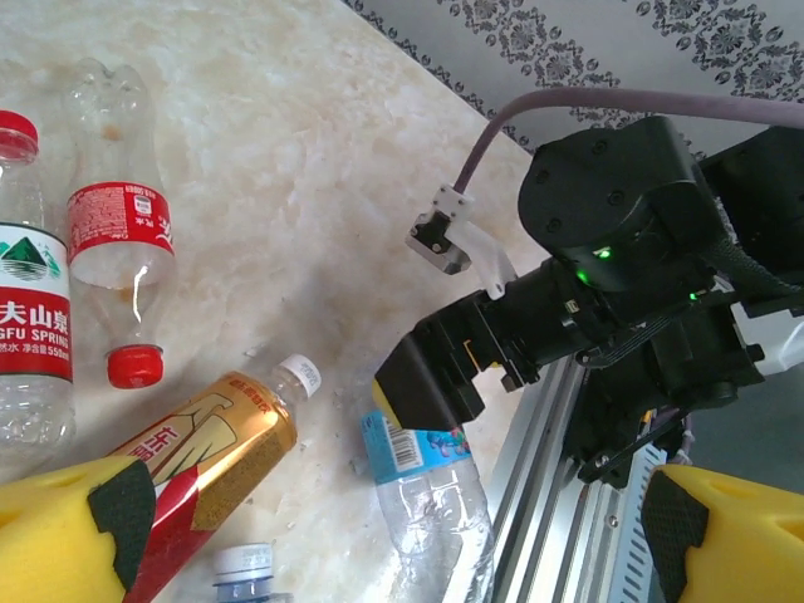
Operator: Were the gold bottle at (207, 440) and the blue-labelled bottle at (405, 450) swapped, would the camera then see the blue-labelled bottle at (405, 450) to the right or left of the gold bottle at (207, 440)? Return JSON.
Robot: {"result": "left"}
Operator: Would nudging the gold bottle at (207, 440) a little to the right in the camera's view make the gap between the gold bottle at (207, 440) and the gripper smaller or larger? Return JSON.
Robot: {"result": "smaller"}
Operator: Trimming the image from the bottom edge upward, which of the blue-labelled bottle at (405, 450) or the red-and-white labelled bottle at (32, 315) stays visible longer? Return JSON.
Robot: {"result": "the red-and-white labelled bottle"}
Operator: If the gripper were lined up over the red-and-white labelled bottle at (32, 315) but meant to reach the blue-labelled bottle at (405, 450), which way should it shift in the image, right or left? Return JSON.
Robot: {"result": "right"}
